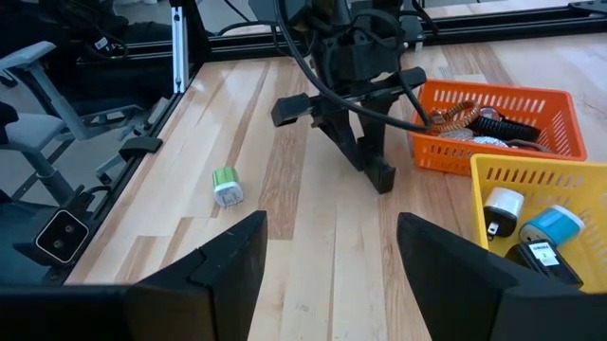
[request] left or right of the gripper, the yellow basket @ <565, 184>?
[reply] Right.
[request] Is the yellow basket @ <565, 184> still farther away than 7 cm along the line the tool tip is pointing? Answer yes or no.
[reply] Yes.
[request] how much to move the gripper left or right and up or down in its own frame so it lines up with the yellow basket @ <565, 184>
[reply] 22.7 cm to the right, 5.3 cm down.
